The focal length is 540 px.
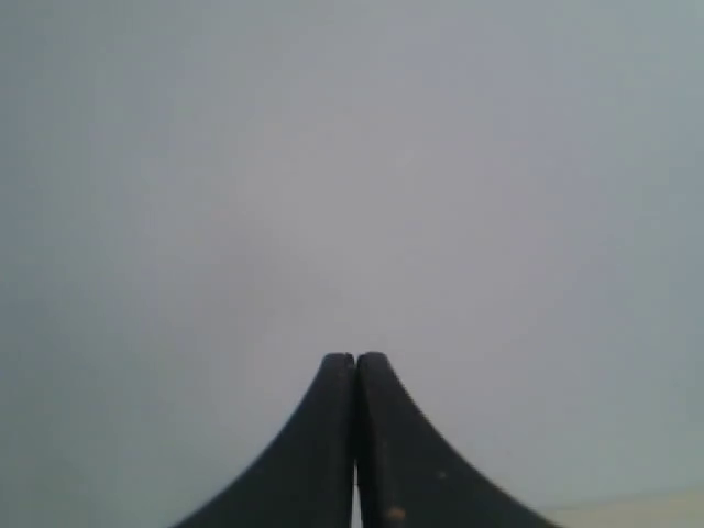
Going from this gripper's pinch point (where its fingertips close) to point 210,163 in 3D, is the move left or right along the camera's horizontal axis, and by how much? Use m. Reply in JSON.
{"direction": "left", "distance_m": 0.129}

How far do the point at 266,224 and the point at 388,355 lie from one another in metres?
0.189

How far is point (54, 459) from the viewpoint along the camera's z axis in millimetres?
604

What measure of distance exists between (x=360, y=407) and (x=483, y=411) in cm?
54.4

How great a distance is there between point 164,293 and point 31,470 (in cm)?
27.0

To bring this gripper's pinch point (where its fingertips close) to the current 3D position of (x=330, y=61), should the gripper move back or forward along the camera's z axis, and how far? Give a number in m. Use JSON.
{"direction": "forward", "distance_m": 0.352}

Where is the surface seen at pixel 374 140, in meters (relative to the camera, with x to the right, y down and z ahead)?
(0.022, -0.093, 0.494)

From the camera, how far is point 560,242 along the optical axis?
537 mm

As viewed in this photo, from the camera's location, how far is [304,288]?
21.53 inches

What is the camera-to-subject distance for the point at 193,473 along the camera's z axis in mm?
616

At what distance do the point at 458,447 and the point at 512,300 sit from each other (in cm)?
18.4

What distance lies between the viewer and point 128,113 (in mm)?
483

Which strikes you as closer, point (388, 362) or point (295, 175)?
point (295, 175)

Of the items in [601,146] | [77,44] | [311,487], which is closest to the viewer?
[311,487]

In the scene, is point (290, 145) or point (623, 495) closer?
point (290, 145)

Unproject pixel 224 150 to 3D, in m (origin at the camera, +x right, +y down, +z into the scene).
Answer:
(-0.114, -0.084, 0.491)

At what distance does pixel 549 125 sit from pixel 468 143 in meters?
0.075

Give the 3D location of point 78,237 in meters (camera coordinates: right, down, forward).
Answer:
(-0.262, -0.005, 0.526)

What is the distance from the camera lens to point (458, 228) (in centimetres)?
53.0

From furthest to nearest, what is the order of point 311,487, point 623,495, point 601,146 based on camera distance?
point 623,495
point 601,146
point 311,487

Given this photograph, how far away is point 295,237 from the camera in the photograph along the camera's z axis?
52.9 cm

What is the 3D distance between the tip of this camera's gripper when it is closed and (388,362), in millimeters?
466

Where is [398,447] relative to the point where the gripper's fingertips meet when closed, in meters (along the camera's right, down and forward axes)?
(0.005, -0.004, -0.041)

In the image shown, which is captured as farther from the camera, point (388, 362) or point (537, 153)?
point (388, 362)

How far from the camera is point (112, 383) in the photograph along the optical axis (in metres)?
0.578

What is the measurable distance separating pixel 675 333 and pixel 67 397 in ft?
2.115

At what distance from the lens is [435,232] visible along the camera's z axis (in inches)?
20.91
